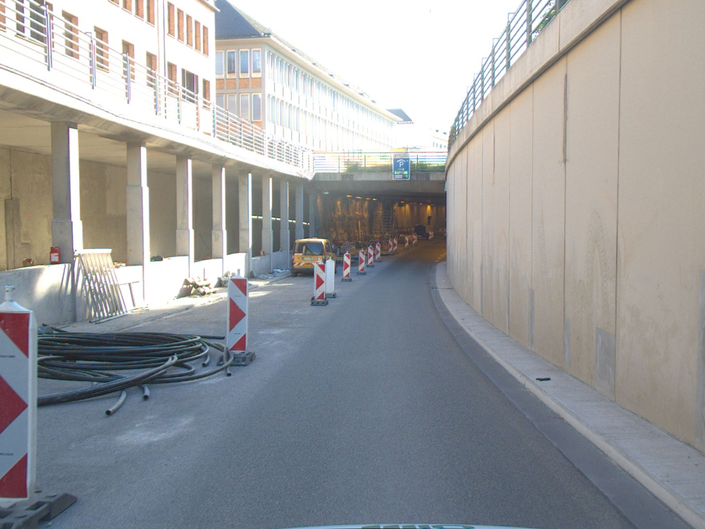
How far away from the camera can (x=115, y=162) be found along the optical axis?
2785 centimetres

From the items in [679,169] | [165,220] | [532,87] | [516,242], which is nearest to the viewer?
[679,169]

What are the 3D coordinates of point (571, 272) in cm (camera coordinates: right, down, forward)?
(279, 9, 896)

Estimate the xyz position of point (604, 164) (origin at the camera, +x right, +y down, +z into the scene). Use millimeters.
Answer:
(2733, -1040, 7620)

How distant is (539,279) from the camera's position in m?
10.8

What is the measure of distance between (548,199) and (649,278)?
3.90 meters

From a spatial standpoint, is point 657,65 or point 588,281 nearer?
point 657,65

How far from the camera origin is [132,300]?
59.2ft

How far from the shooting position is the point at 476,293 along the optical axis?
1875 cm

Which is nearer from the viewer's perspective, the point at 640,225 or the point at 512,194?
the point at 640,225

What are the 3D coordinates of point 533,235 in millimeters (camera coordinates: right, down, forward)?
(2870, -439, 11155)

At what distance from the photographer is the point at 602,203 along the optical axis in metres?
7.63

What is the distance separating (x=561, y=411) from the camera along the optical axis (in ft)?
23.6

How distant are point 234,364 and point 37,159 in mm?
16150

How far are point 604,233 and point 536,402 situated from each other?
6.20ft

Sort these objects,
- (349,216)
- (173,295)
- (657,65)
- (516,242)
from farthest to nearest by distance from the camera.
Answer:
(349,216), (173,295), (516,242), (657,65)

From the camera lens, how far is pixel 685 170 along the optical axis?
223 inches

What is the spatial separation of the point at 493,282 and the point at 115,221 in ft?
60.8

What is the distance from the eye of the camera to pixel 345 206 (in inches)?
2332

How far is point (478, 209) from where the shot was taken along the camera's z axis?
59.8 ft

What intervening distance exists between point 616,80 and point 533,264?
14.4 ft

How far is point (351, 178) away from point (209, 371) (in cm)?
3661
